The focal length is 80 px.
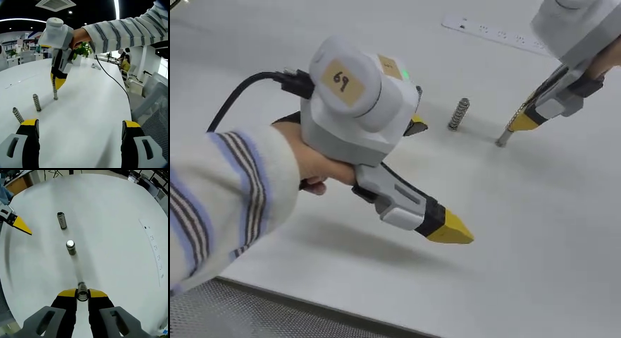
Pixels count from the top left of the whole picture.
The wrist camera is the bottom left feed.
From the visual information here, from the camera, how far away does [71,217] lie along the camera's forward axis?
20.0cm

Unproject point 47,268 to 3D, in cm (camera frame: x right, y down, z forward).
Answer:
(-8.4, 3.4, 16.4)

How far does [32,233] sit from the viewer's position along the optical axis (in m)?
0.18

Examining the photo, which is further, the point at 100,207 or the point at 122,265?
the point at 100,207

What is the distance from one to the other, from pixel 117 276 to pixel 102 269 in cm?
4.5

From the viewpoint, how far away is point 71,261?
0.17 m

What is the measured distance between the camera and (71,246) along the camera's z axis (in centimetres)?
12.5

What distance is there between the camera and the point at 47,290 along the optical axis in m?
0.15

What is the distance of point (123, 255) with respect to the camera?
0.616 ft

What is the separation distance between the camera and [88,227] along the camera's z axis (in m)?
0.20

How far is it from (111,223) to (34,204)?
292 mm

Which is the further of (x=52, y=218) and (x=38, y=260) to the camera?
(x=52, y=218)

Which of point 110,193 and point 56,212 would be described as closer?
point 56,212

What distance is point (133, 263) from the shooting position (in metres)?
0.19

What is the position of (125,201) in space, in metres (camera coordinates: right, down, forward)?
(0.187, -0.231, 0.248)

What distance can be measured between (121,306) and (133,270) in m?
0.11

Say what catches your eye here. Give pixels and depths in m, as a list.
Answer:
- coiled metal spring (81, 288): 0.119 m

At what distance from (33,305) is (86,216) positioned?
0.29 m
